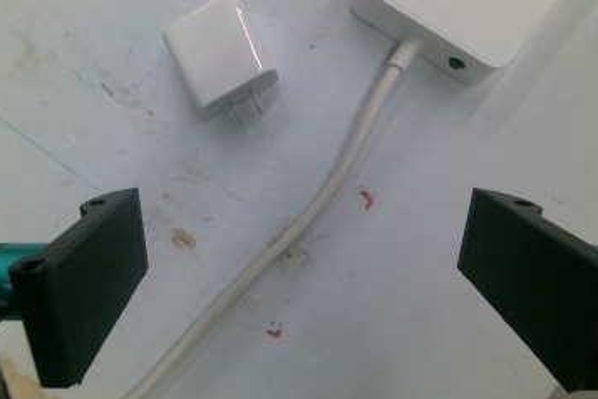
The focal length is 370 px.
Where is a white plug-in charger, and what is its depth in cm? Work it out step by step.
Location: (216, 47)
Edge pixels: (188, 83), (262, 43)
Apparent span = √((262 - 188)² + (83 - 43)²) = 84 px
True span ≈ 4.4 cm
Distance from the camera = focal length · true span / apparent span = 370 · 4.4 / 84 = 19.4 cm
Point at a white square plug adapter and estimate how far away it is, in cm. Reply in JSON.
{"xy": [474, 32], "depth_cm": 17.1}
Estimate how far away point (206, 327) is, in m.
0.223
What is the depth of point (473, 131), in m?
0.200
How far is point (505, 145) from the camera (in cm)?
19.8
